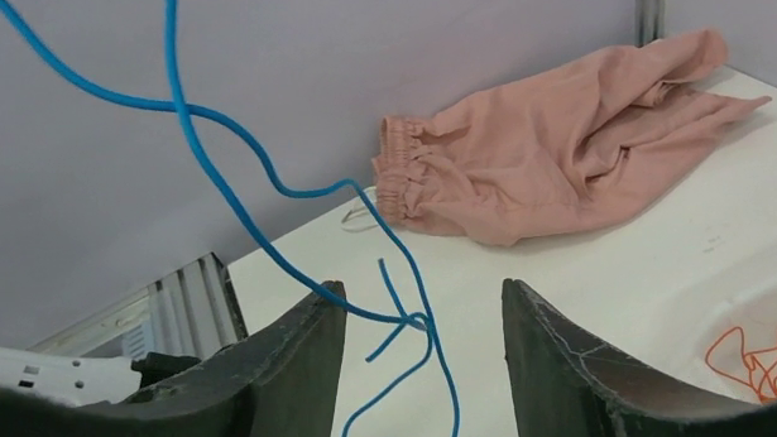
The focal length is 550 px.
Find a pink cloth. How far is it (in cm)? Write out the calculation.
Position in the image: (552, 150)
Edges: (379, 210), (735, 97)
Span in pixels = √((735 - 379)² + (210 - 97)²) = 374 px
Physical span ≈ 44.8 cm
Depth = focal length · physical span / span in pixels = 550 · 44.8 / 374 = 65.9 cm
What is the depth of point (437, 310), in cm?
56.4
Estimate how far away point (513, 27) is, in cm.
73.9
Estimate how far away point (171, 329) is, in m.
0.637
